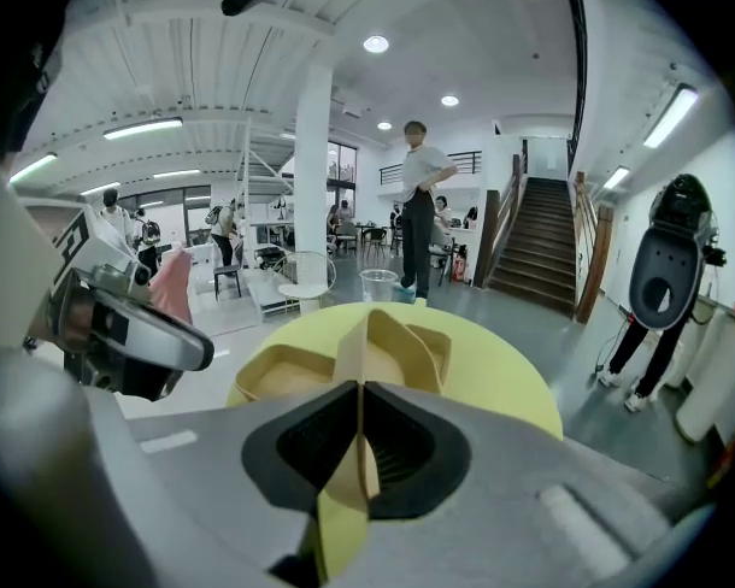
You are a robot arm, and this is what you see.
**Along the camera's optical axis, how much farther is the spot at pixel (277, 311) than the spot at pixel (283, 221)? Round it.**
approximately 0.4 m

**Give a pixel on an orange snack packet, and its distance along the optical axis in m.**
I can't spot any orange snack packet.

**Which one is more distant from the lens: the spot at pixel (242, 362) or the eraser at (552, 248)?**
I don't see any eraser in this image.

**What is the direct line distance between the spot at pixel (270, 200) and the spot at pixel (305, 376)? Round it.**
approximately 3.2 m

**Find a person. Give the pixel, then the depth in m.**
(418, 204), 1.5 m

